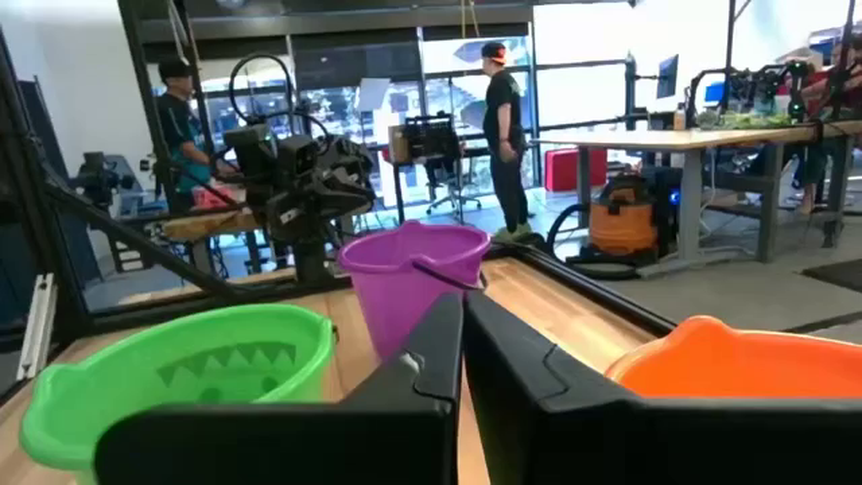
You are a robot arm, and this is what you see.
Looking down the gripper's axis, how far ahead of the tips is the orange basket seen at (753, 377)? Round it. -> roughly 4 inches
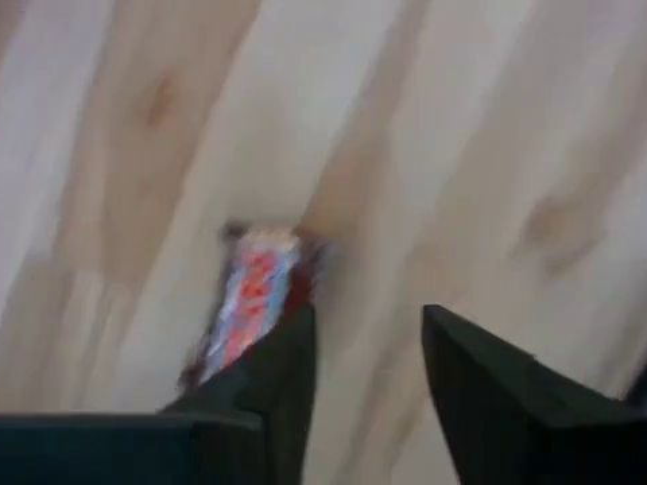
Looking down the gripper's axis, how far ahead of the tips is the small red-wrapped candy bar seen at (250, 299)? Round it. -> roughly 2 inches
